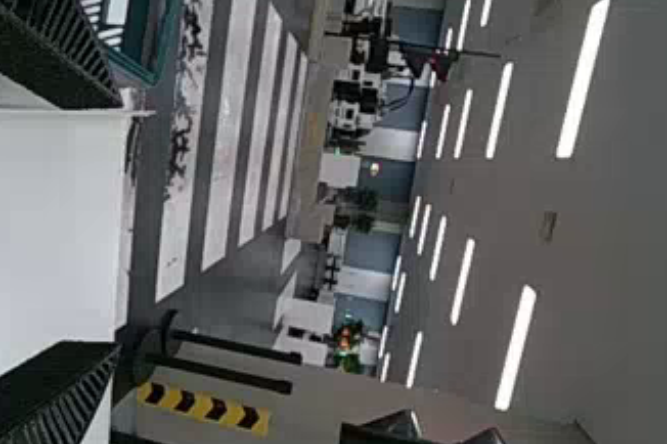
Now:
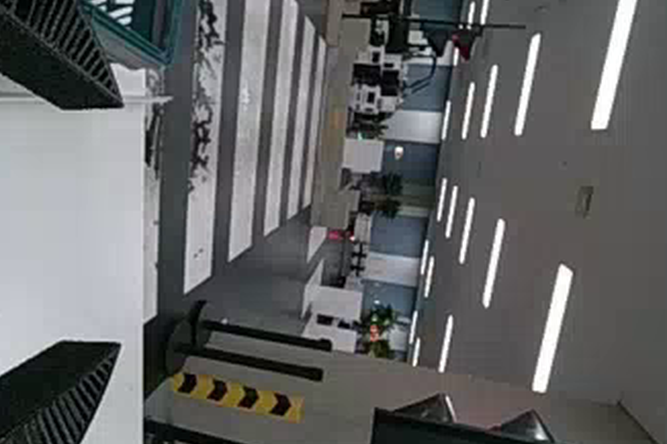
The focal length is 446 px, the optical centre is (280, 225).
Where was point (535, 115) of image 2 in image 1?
[505, 140]
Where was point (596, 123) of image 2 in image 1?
[561, 152]
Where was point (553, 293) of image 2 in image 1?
[517, 313]
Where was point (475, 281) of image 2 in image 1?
[444, 298]
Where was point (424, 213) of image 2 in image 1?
[397, 230]
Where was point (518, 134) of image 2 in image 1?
[489, 157]
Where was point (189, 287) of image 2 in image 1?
[161, 295]
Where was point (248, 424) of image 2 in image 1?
[215, 436]
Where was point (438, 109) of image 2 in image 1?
[414, 128]
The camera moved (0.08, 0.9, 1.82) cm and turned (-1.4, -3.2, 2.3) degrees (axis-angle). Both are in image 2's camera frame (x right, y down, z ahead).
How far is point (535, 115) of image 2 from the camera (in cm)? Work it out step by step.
In image 1: (505, 140)
Lens distortion: small
With the camera's turn undone = (505, 140) rotated by (1.4, 3.2, -2.3) degrees = (534, 116)
Parallax in x = 534 − 535 = -1 px, too small to triangulate
Depth ≈ 530.0 cm
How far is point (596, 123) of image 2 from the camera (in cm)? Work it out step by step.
In image 1: (561, 152)
Lens distortion: small
With the camera's turn undone = (561, 152) rotated by (1.4, 3.2, -2.3) degrees = (595, 126)
Parallax in y = 126 − 123 = 3 px, too small to triangulate
Depth ≈ 359.5 cm
